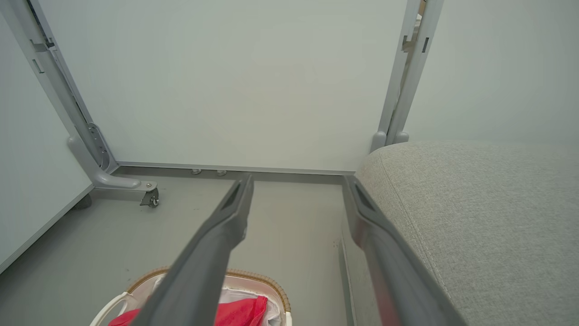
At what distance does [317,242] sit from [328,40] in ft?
1.637

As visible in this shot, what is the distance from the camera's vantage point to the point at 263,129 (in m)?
0.669

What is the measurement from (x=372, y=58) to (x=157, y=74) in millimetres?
561

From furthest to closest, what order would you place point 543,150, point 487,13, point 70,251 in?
point 70,251, point 487,13, point 543,150

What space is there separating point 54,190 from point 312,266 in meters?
0.711

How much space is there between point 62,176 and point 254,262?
58.0 centimetres

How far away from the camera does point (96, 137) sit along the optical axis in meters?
0.738

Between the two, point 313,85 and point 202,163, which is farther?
point 202,163

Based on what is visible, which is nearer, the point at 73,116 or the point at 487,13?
the point at 487,13

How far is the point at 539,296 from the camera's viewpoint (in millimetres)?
166

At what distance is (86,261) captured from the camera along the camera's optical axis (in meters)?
0.593

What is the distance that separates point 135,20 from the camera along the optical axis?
1.765 ft

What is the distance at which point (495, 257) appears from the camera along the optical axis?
0.670 ft

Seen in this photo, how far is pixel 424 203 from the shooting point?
10.82 inches

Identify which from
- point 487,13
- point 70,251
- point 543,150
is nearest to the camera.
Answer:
point 543,150

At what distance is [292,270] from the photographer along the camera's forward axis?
551 millimetres

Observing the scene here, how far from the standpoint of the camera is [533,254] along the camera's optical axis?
198 mm

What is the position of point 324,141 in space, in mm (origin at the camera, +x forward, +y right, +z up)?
(662, 102, 112)

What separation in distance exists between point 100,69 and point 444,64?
2.909 ft

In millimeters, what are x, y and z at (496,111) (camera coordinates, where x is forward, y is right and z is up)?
(536, 506, 168)

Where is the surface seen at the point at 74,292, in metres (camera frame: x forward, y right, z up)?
(0.519, -0.514, -0.268)

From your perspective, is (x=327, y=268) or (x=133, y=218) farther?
(x=133, y=218)

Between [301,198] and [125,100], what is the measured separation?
614 mm
